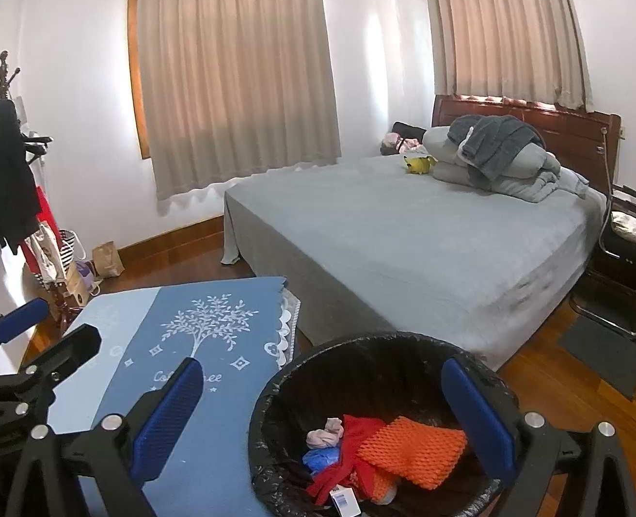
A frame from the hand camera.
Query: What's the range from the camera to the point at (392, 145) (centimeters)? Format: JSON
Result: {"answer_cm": 279.4}
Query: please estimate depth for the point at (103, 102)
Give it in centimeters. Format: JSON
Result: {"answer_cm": 157.6}
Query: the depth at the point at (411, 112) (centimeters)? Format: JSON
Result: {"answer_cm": 286.6}
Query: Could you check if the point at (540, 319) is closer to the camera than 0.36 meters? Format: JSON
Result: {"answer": false}
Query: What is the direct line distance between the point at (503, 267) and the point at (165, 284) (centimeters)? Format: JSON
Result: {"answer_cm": 190.3}
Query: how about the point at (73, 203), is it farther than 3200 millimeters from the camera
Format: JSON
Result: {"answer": false}
